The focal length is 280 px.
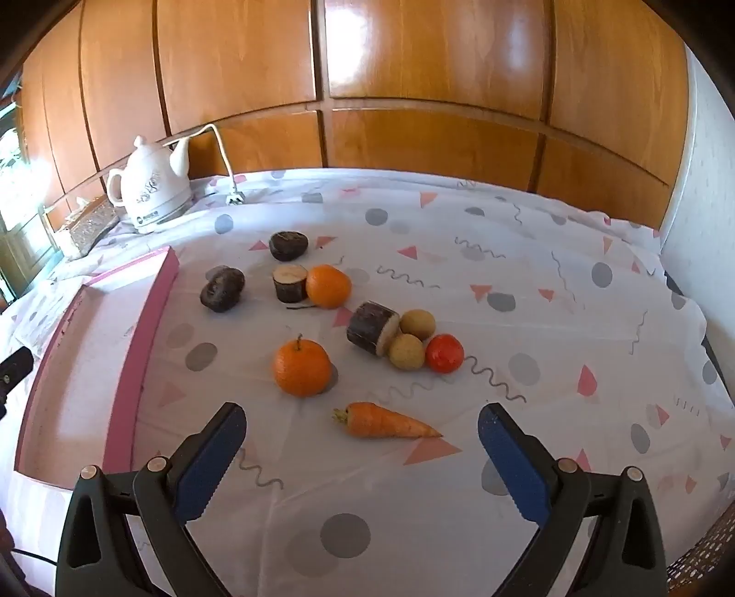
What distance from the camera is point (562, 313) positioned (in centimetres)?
21.6

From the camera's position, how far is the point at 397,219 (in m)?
0.321

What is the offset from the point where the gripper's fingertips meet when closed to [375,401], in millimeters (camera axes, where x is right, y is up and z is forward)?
(8, -15, 45)

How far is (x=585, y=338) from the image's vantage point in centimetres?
19.6

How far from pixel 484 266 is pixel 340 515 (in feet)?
0.821

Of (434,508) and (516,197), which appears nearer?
(434,508)

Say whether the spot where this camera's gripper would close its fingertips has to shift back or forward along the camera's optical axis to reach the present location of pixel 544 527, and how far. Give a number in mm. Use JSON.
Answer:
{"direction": "back", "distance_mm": 87}

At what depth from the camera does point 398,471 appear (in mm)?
141

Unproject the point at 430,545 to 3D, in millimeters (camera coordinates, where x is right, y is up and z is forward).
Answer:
(36, -119, 111)

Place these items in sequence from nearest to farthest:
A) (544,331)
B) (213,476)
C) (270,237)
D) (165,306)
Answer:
(213,476), (544,331), (165,306), (270,237)

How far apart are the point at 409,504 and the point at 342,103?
51.6cm

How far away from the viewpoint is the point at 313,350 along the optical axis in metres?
0.171

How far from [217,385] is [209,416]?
0.024 metres

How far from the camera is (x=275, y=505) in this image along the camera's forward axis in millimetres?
127

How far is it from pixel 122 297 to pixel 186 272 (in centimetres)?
9.7

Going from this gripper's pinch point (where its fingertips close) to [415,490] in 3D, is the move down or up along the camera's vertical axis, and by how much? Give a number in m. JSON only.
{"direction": "down", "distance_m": 0.057}

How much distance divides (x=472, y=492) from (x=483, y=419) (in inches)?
2.61

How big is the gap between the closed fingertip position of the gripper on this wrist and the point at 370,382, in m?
0.054

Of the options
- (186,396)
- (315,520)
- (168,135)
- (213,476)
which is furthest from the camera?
(168,135)

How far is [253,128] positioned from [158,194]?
20.8cm

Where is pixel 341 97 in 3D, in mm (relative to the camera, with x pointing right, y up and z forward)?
(-33, 364, 354)

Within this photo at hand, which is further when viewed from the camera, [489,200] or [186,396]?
[489,200]

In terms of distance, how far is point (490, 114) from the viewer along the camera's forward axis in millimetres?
335

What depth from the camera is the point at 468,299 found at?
232mm

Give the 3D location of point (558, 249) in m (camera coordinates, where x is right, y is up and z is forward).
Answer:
(0.230, 0.083, 0.264)

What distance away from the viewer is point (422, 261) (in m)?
0.268

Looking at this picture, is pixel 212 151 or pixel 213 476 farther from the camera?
pixel 212 151
